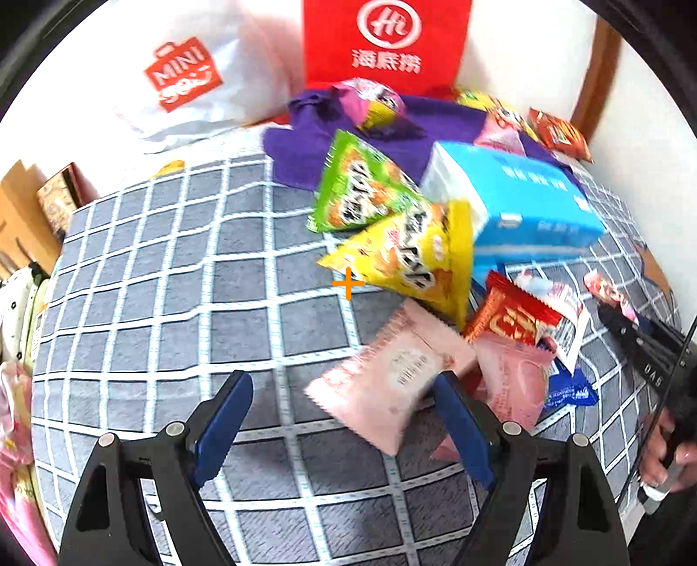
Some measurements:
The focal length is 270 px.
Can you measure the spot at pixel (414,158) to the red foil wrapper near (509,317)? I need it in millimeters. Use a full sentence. Measured point to point, the spot at pixel (414,158) and the red foil wrapper near (509,317) are 145 millimeters apart.
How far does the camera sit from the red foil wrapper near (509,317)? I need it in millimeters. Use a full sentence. In camera coordinates, the red foil wrapper near (509,317) has a depth of 128 millimeters.
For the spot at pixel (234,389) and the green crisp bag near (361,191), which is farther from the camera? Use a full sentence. From the camera's viewpoint, the farther of the spot at pixel (234,389) and the green crisp bag near (361,191) is the green crisp bag near (361,191).
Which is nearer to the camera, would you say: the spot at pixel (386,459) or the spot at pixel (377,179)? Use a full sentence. Checking the spot at pixel (386,459) against the spot at pixel (377,179), the one with less depth is the spot at pixel (386,459).
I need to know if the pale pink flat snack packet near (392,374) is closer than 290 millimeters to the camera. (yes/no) Yes
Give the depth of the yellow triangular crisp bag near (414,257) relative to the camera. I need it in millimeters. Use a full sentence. The yellow triangular crisp bag near (414,257) is at a depth of 128 millimeters.
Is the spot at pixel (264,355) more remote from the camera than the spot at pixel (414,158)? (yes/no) No
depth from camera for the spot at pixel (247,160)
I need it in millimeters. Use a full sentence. The photo places the spot at pixel (247,160) at a depth of 227 millimeters.
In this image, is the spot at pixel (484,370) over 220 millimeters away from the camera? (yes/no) No
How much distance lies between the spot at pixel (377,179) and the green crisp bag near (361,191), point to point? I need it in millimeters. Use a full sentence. As the crow flies, the spot at pixel (377,179) to the green crisp bag near (361,191) is 14 millimeters.
